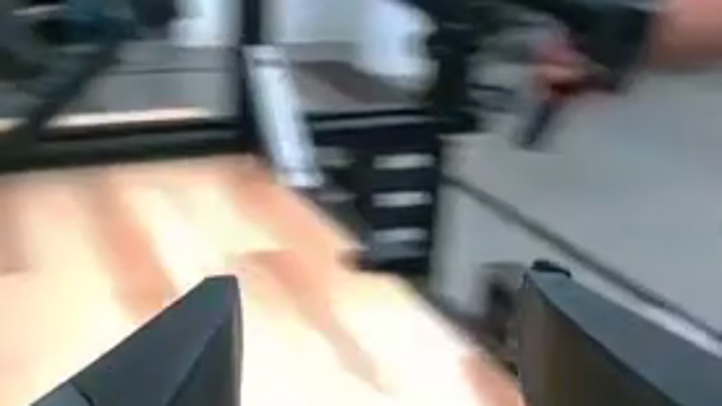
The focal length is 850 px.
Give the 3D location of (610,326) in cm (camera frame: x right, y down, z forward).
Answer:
(2.5, 1.3, 9.0)

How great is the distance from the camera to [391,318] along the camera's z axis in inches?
21.17

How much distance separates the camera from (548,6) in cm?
70.9

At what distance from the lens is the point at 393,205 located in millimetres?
939

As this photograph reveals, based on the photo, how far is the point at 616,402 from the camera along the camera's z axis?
0.082 m

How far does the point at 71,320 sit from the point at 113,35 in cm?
34.7

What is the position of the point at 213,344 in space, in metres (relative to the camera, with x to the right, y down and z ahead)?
(-0.015, 0.014, 0.085)

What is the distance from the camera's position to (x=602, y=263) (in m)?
2.868

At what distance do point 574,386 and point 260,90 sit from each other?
0.726m

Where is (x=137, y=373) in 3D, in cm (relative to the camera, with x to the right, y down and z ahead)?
(-2.0, 1.5, 7.6)

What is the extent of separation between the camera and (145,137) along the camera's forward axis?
0.818 m

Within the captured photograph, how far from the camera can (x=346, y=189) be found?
91.6 centimetres

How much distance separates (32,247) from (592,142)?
3874 mm

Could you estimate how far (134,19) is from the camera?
767 millimetres

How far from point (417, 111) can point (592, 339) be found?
85.5 cm

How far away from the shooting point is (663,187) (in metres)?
3.646
